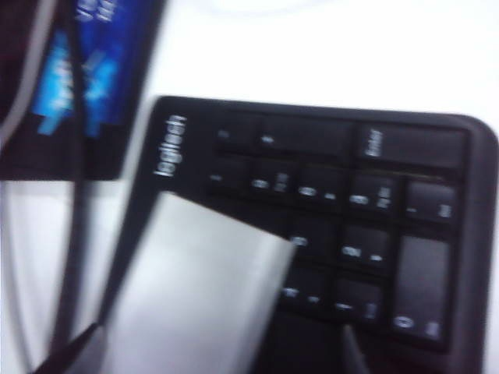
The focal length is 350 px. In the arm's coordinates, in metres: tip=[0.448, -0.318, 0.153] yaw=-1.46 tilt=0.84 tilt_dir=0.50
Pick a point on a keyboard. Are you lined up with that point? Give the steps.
Keyboard: pixel (382, 196)
Going straight down, the gripper lands at: (232, 326)
Gap right in the image ≈ 0.041 m
Gap up in the image ≈ 0.043 m
Image right, in the arm's axes = (cos(yaw), sin(yaw)) = (cos(-1.46), sin(-1.46)) = (0.111, -0.994)
Image up, in the arm's axes = (-sin(yaw), cos(yaw)) = (0.994, 0.111)
Move = gap right · image right + gap up · image up = 0.041 · (0.111, -0.994) + 0.043 · (0.994, 0.111) = (0.047, -0.036) m
Target = tip + move = (0.448, -0.318) + (0.047, -0.036) = (0.495, -0.354) m
Distance to move = √(0.047² + (-0.036)²) = 0.059 m
Lined up (within 0.02 m)? 0.059 ≥ 0.02, so no
